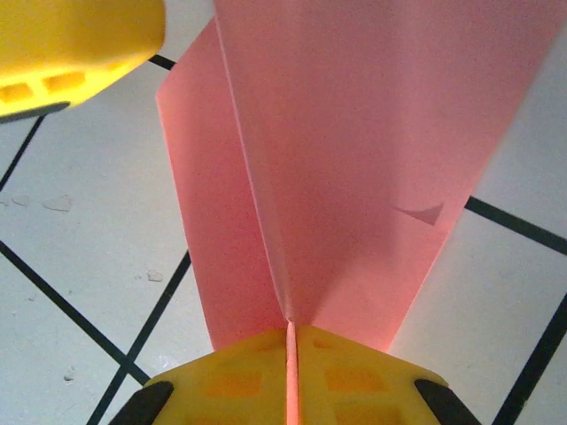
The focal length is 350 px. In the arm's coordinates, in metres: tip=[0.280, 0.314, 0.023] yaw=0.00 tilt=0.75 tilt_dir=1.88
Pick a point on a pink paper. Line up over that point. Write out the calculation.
Pink paper: at (375, 108)
Where the gripper would land: (302, 340)
Gap right in the picture ≈ 0.027 m
Gap up in the picture ≈ 0.070 m
Picture right, in the arm's axes = (cos(yaw), sin(yaw)) = (cos(0.00), sin(0.00)) = (1.000, 0.000)
Picture up, in the arm's axes = (-sin(yaw), cos(yaw)) = (0.000, 1.000)
Move = gap right * picture right + gap up * picture up = 0.027 * (1.000, 0.000) + 0.070 * (0.000, 1.000) = (0.027, 0.070) m
New position = tip + move = (0.280, 0.314) + (0.027, 0.070) = (0.307, 0.384) m
Distance to move = sqrt(0.027^2 + 0.070^2) = 0.075 m
Lined up before moving (within 0.02 m)? 0.075 >= 0.02, so no
